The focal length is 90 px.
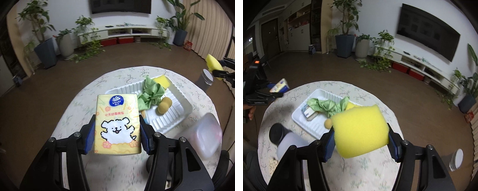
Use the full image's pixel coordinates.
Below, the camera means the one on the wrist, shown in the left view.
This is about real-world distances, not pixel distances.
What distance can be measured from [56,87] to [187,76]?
6.344 ft

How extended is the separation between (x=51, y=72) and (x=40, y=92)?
45.9 cm

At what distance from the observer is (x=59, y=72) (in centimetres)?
123.8

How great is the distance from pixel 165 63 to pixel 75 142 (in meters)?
1.558

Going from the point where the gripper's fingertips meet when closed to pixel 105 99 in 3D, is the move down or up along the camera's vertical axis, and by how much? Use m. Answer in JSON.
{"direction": "up", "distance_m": 0.028}

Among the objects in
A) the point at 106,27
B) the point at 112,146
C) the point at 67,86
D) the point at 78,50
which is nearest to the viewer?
the point at 112,146

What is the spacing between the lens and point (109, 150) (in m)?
0.081

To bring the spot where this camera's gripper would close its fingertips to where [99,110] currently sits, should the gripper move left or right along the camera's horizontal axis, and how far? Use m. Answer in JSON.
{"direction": "left", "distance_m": 0.020}

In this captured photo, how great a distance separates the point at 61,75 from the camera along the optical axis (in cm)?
117.5

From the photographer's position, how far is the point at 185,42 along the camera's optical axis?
180.2 centimetres

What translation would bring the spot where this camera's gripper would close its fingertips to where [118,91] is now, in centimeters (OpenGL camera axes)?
(0.6, 4.4, -17.4)

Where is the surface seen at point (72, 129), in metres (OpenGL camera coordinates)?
(-0.139, -0.110, -0.242)

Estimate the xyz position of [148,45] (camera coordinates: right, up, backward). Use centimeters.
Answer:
(67.9, 104.6, -168.6)

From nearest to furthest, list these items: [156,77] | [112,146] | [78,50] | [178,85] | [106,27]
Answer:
1. [112,146]
2. [156,77]
3. [178,85]
4. [106,27]
5. [78,50]

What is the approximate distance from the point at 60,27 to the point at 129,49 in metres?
1.406

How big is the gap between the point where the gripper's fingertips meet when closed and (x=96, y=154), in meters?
0.153

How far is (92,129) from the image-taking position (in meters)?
0.088

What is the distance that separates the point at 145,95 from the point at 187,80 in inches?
12.97

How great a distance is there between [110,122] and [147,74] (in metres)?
0.346

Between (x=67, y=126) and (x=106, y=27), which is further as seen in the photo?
(x=106, y=27)

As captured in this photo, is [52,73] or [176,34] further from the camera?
[176,34]

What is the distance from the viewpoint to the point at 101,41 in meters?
1.547

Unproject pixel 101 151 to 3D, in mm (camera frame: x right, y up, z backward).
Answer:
(-16, -61, -81)

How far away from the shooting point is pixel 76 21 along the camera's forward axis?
106.6 cm

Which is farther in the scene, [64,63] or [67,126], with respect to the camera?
[64,63]

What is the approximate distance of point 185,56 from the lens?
4.897 feet

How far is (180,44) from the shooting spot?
181.2 cm
